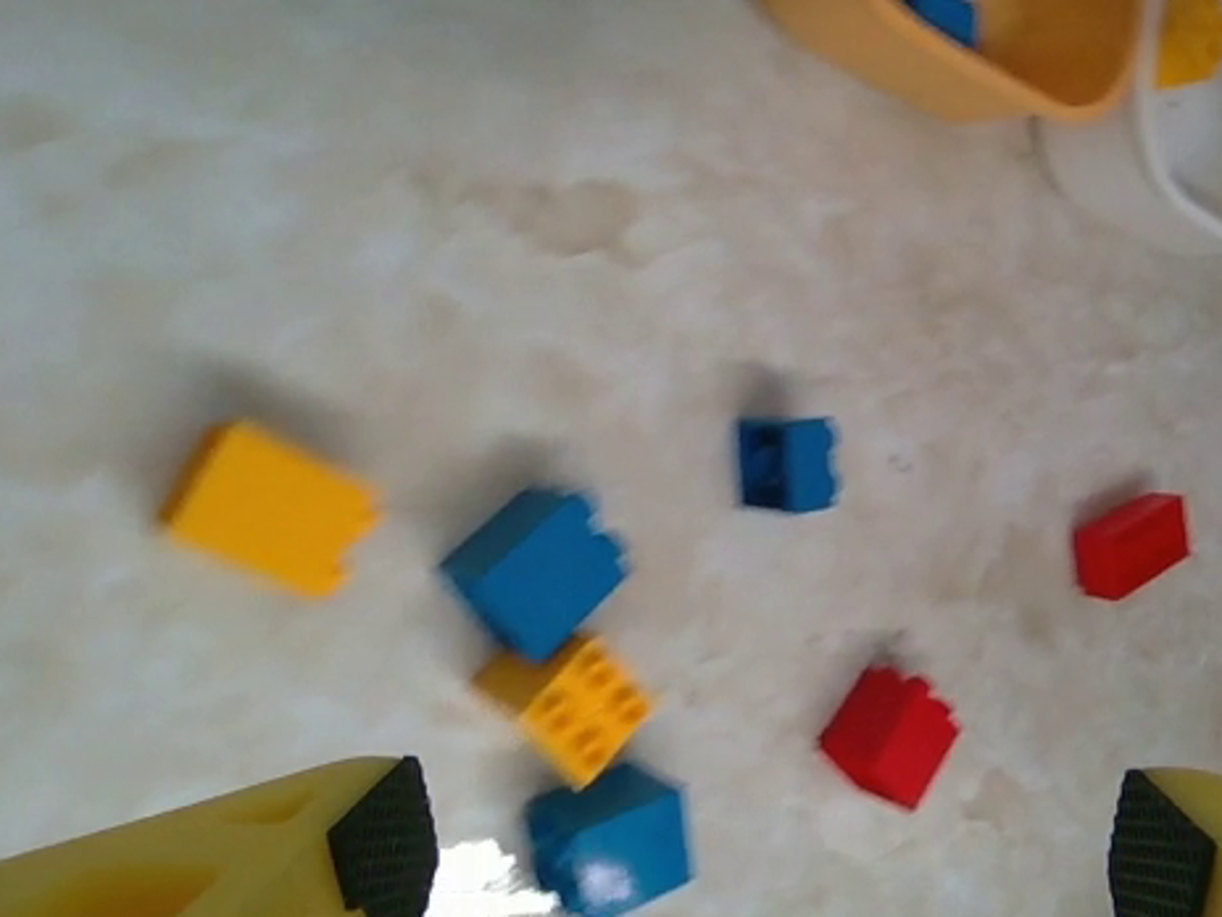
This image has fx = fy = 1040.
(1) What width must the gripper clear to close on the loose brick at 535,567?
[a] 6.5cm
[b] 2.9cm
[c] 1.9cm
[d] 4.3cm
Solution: d
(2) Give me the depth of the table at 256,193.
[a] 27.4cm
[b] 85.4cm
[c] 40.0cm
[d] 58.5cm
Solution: a
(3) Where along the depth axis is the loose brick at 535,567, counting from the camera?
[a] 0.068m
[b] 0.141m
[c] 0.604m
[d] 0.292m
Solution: d
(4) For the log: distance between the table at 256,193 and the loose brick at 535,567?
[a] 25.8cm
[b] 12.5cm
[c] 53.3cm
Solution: b
